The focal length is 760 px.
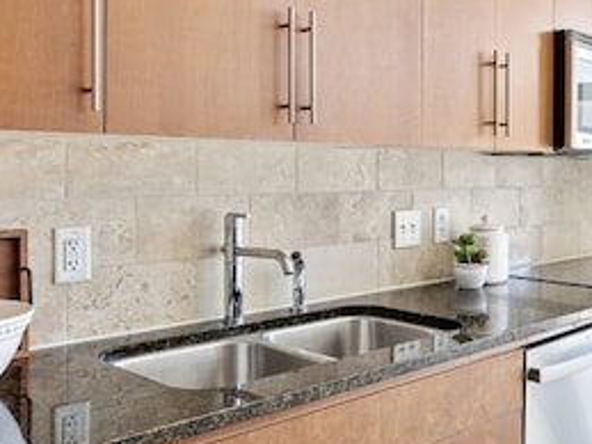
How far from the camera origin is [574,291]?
238cm

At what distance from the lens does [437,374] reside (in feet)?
5.59

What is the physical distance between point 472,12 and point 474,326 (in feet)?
3.02

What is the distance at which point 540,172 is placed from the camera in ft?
9.97

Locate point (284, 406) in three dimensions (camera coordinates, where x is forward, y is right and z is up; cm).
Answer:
(141, -1, -33)

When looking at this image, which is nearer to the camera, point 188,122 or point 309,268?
point 188,122

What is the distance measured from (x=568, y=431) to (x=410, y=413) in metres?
0.67

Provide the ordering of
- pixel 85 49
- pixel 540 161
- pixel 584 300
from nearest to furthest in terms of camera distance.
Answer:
pixel 85 49, pixel 584 300, pixel 540 161

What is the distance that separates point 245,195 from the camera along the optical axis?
2.12m

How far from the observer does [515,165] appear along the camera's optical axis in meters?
2.91

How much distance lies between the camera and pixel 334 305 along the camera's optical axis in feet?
7.39

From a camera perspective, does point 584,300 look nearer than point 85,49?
No

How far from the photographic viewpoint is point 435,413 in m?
1.70

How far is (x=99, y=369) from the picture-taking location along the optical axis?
1.62m

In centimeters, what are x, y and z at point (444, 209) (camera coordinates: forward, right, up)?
(265, 53, 4)

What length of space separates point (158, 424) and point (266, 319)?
2.66 feet

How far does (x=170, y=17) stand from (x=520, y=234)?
73.2 inches

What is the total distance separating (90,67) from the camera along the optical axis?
1445mm

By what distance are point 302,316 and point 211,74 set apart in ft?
2.57

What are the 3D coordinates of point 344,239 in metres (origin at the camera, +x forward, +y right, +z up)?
(2.34, 0.15, -0.05)

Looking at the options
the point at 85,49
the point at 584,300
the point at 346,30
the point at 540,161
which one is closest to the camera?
the point at 85,49

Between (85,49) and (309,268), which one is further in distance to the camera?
(309,268)

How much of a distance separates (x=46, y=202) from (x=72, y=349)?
32 cm
